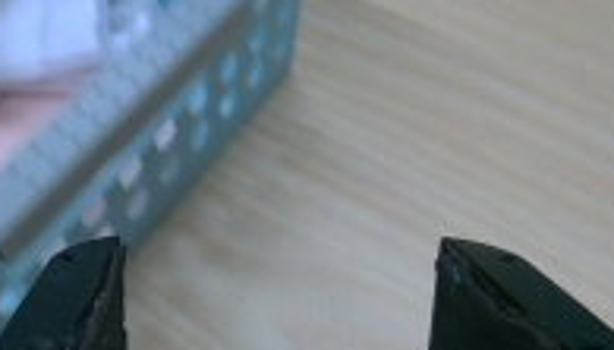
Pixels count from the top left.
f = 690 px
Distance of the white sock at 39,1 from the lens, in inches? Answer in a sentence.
Measured from the camera, the white sock at 39,1 is 8.9 inches away.

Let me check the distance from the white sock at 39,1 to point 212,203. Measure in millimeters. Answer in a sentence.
The vector from the white sock at 39,1 to point 212,203 has a length of 90 millimeters.

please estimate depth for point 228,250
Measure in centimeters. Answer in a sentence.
The range from the camera to point 228,250 is 21.0 centimeters.

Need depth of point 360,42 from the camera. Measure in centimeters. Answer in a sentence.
The z-distance from the camera to point 360,42 is 26.7 centimeters.

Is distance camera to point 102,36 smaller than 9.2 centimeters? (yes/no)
No

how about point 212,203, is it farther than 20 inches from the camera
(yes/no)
No

